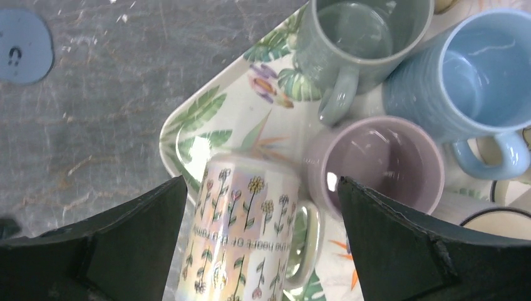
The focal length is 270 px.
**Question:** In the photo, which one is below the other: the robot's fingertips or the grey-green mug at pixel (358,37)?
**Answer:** The robot's fingertips appear below the grey-green mug at pixel (358,37) in the photo.

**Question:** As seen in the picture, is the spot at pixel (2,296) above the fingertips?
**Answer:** No.

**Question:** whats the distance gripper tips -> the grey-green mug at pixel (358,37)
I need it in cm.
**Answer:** Estimated at 20.6 cm.

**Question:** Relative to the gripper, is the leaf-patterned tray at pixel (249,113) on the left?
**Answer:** Yes.

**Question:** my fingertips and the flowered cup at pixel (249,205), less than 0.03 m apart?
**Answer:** No.

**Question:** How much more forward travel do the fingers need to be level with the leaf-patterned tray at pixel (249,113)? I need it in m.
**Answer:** The leaf-patterned tray at pixel (249,113): 0.133 m.

